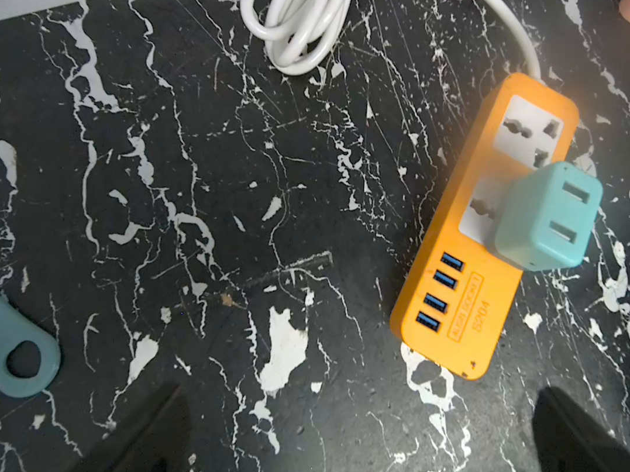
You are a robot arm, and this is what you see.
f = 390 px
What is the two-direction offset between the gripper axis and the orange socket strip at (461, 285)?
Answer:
4.9 centimetres right / 4.5 centimetres down
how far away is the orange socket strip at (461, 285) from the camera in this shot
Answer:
20.1 centimetres
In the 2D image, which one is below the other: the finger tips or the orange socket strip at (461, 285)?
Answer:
The finger tips
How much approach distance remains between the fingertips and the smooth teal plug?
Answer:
8.3 centimetres
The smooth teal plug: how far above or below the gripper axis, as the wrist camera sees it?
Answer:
0.7 centimetres up
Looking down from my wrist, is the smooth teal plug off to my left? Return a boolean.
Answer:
False
